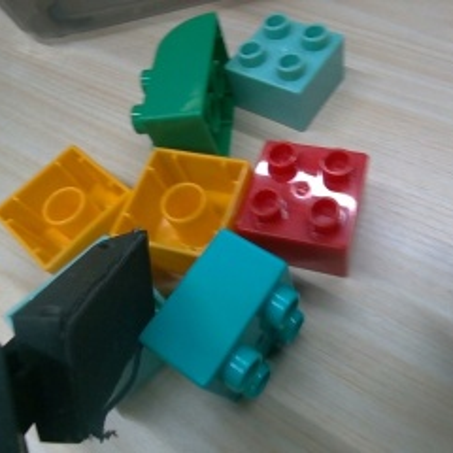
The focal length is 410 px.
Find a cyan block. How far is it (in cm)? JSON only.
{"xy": [284, 68], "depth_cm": 13.4}
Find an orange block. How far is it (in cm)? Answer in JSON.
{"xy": [59, 212], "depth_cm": 12.4}
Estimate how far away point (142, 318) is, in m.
0.084
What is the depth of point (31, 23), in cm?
18.7
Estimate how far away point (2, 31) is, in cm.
21.2
